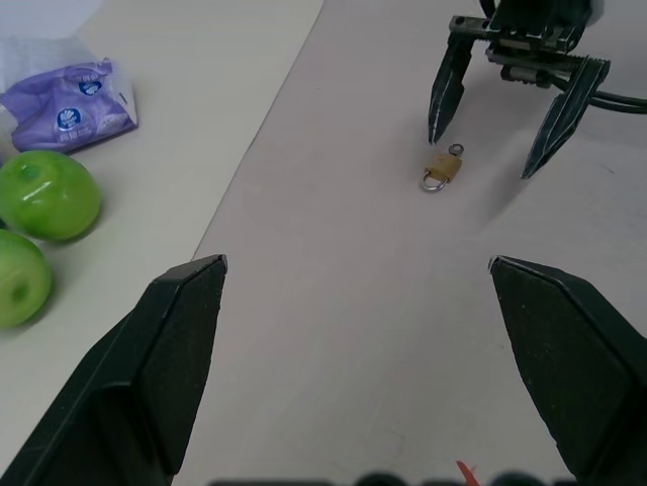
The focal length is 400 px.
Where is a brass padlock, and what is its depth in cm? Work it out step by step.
Position in the image: (443, 167)
Edges: (433, 160), (454, 177)
Span in the image = √((454 − 433)² + (177 − 160)²) = 27 px
Real span ≈ 2.0 cm
Distance from the camera = focal length × real span ÷ span in the image = 400 × 2.0 ÷ 27 = 29.6 cm
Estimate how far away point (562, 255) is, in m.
0.243
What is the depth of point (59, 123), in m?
0.361
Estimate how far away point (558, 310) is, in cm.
7.6
